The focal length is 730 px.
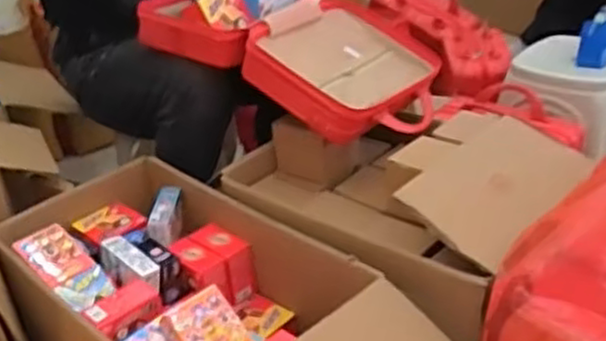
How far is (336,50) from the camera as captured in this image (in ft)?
4.256

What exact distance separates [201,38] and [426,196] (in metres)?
0.494

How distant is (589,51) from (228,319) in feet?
3.348

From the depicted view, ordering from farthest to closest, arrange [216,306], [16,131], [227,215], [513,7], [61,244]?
1. [513,7]
2. [16,131]
3. [227,215]
4. [61,244]
5. [216,306]

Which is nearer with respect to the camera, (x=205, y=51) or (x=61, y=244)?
(x=61, y=244)

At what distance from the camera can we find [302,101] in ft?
3.841

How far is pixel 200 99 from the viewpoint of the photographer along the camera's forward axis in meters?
1.300

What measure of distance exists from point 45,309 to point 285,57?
54.5cm

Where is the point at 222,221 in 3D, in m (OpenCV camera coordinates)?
(-0.137, 0.087, 1.237)

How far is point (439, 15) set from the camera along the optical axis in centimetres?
206.5

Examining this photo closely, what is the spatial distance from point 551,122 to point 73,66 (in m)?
0.966

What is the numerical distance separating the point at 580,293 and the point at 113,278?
0.664 meters

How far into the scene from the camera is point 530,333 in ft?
2.798

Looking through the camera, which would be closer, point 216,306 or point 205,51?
point 216,306

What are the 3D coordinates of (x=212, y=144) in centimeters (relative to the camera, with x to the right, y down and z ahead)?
(-17.2, -5.0, 138.2)

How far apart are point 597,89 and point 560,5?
77.4 cm

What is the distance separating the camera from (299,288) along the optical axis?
1.178 m

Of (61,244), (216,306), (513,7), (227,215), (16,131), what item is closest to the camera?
(216,306)

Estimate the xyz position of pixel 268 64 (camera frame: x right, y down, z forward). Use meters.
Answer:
(-0.055, -0.168, 1.180)

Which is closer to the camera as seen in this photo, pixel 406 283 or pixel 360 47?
pixel 406 283

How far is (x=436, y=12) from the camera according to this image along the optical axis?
206.9 centimetres

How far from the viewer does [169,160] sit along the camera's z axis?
1360mm

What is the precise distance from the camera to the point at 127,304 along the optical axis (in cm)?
98.8
